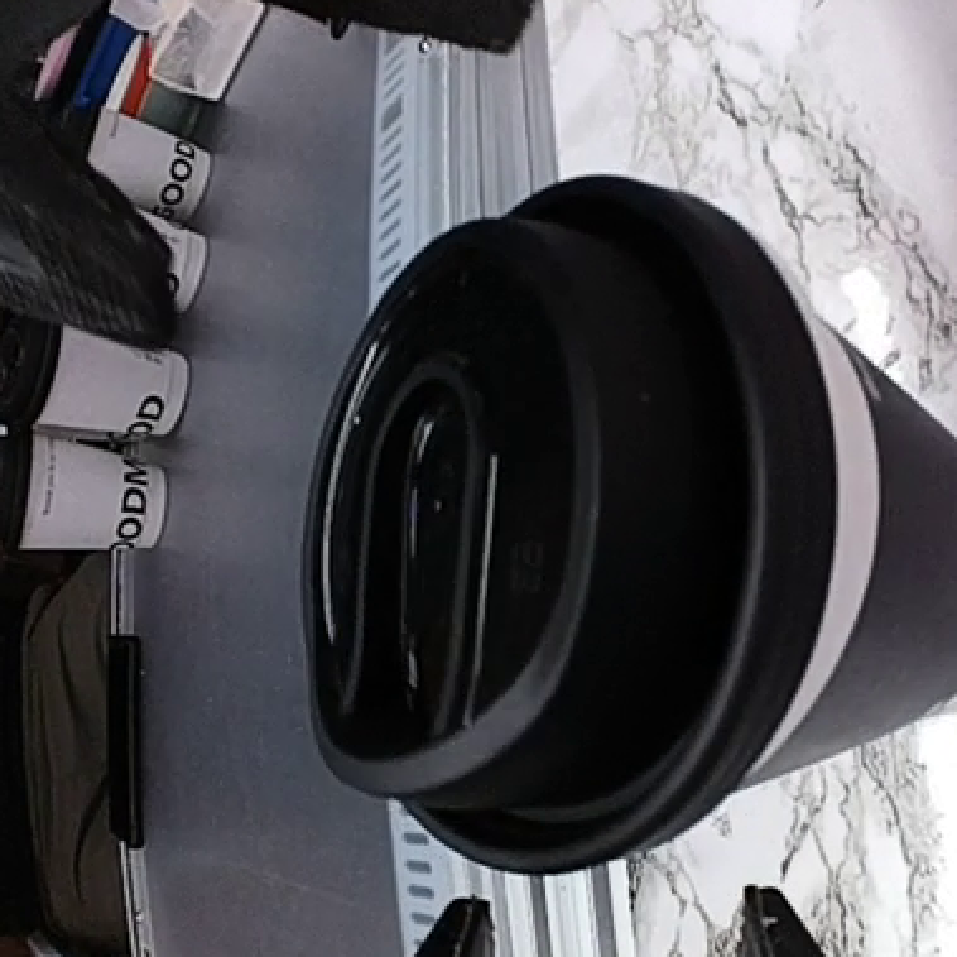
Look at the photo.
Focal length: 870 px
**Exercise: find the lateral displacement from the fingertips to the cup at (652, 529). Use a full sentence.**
The sideways correction needed to align the end effector with the cup at (652, 529) is 3 millimetres to the right.

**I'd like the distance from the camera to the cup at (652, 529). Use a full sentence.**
Measured from the camera, the cup at (652, 529) is 77 millimetres away.

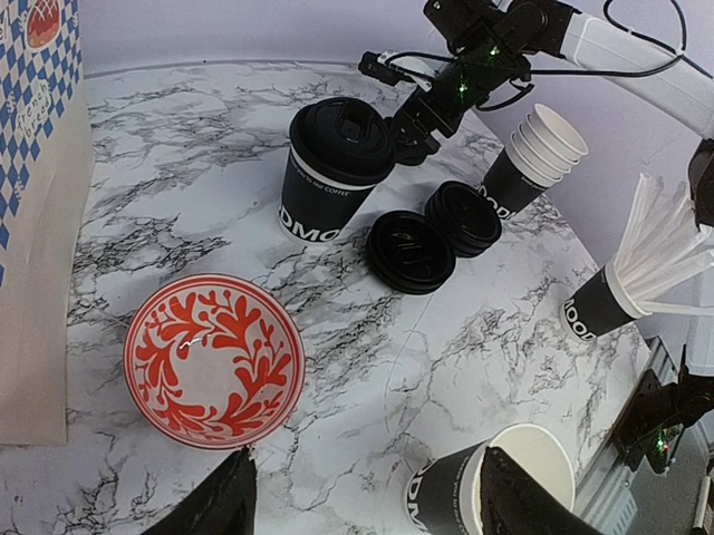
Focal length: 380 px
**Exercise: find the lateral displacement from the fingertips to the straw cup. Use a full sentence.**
The sideways correction needed to align the end effector with the straw cup is 292 millimetres to the right.

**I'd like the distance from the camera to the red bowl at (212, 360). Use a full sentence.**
Measured from the camera, the red bowl is 252 millimetres away.

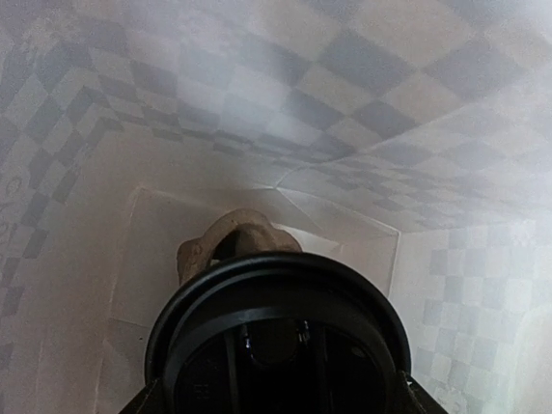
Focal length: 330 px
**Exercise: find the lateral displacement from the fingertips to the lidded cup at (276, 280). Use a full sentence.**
The sideways correction needed to align the end effector with the lidded cup at (276, 280) is 1 millimetre to the left.

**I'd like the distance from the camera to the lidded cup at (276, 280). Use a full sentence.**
Measured from the camera, the lidded cup at (276, 280) is 90 millimetres away.

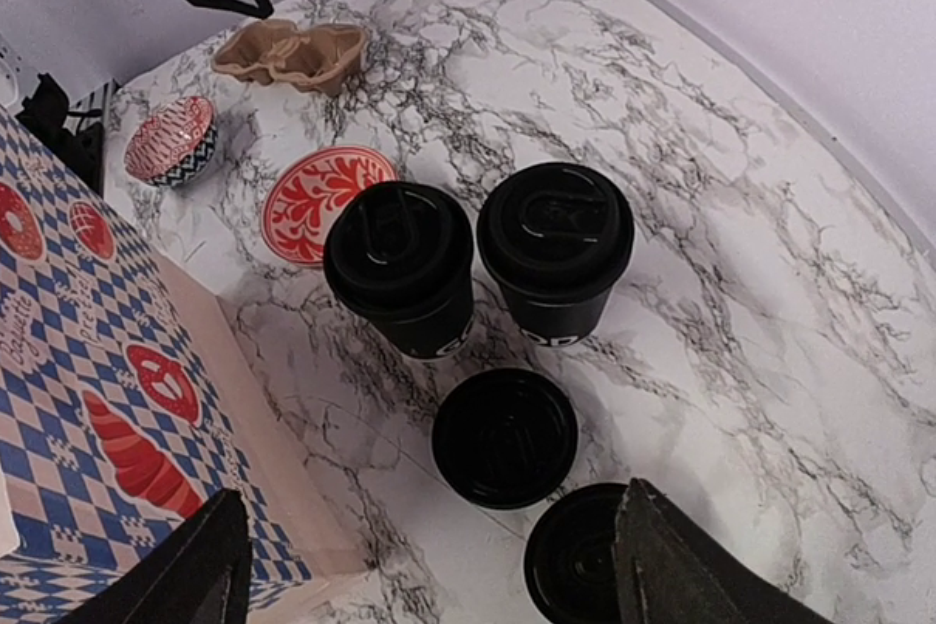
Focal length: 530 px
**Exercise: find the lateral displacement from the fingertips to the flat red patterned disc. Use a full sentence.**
The sideways correction needed to align the end effector with the flat red patterned disc is 88 millimetres to the left.

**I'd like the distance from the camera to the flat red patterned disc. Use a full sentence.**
Measured from the camera, the flat red patterned disc is 458 millimetres away.

